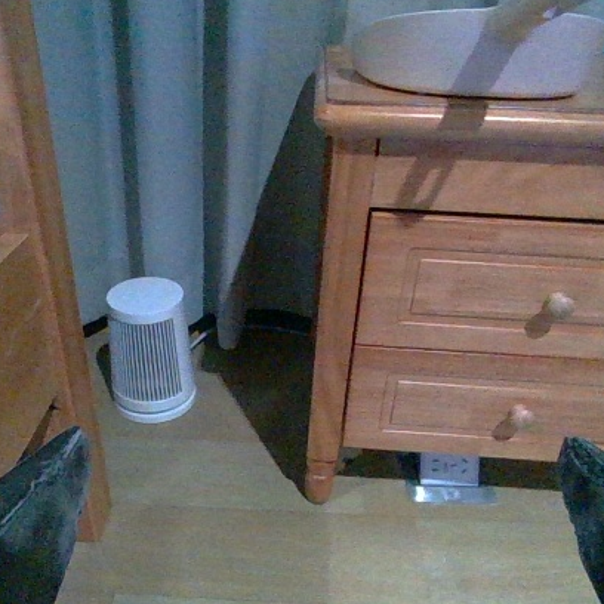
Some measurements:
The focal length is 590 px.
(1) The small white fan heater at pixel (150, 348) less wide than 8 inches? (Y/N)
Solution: Y
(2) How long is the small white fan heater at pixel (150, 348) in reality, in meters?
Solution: roughly 0.224 meters
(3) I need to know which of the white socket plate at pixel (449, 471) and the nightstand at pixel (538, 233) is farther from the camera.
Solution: the white socket plate
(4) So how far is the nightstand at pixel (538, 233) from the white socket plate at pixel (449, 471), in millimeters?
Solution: roughly 404 millimeters
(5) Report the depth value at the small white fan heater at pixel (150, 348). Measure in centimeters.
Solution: roughly 86.5 centimeters
